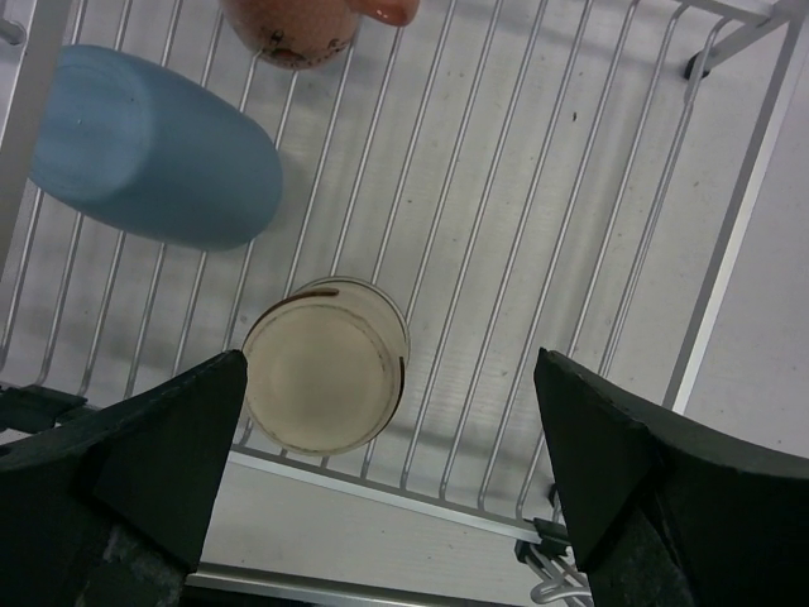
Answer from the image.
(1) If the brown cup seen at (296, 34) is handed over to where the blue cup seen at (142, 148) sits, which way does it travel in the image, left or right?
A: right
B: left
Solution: B: left
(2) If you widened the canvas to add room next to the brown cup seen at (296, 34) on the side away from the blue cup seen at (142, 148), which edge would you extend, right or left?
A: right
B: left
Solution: A: right
